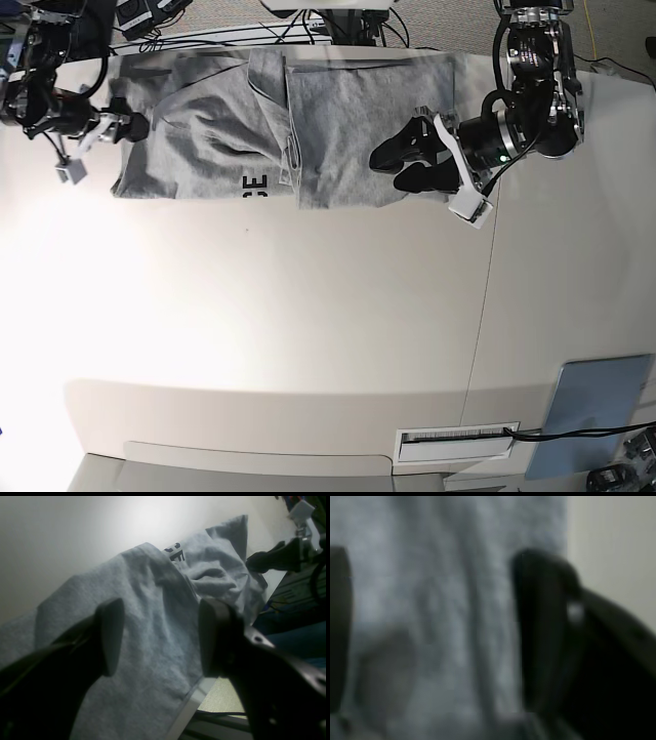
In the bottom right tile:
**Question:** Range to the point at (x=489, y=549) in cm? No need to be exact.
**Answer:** 11 cm

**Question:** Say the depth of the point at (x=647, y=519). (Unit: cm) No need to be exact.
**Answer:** 11 cm

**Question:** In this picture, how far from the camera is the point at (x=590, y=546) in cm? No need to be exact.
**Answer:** 12 cm

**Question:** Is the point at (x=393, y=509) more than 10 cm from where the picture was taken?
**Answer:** yes

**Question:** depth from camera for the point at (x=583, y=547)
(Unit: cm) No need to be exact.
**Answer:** 12 cm

